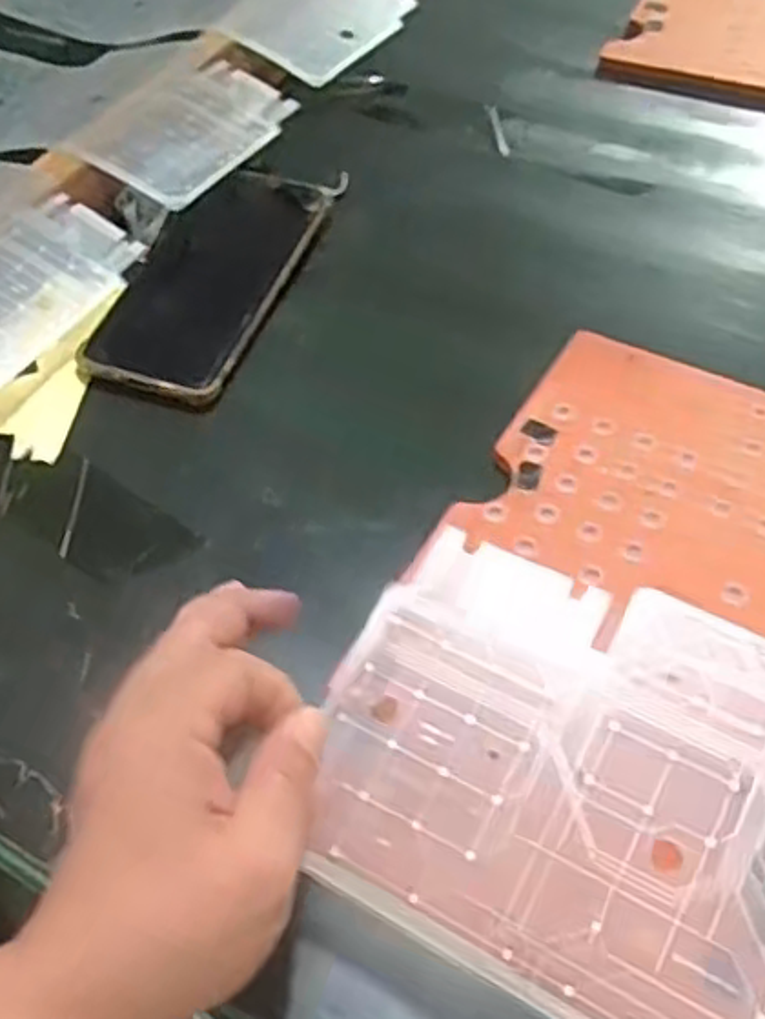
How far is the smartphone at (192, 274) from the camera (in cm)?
53.2
